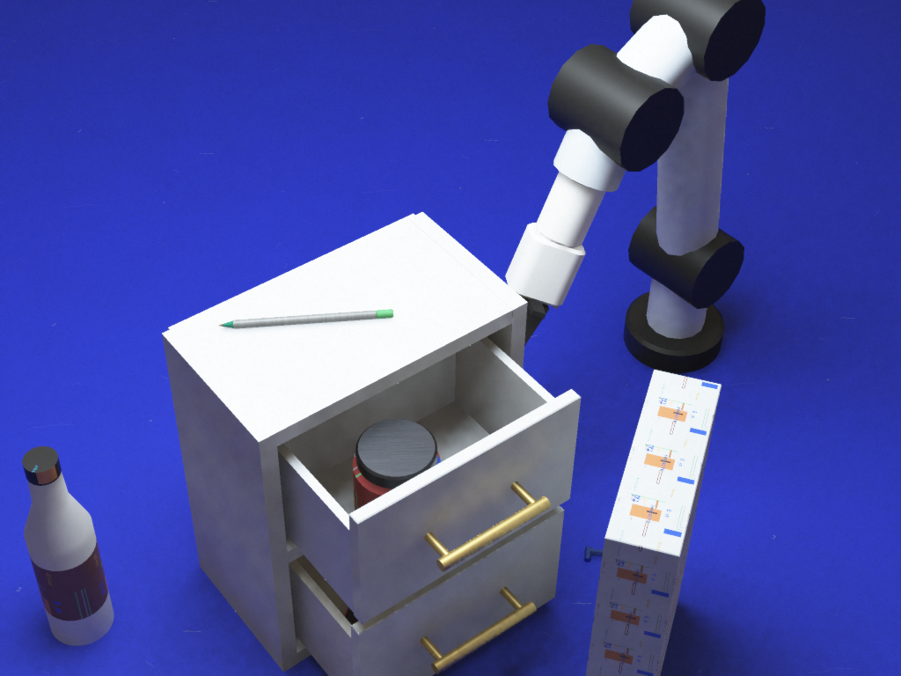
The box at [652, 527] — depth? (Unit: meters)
1.14 m
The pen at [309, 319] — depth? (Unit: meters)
1.27 m
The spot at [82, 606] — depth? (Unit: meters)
1.38 m
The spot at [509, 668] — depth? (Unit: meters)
1.41 m
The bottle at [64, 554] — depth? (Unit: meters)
1.32 m
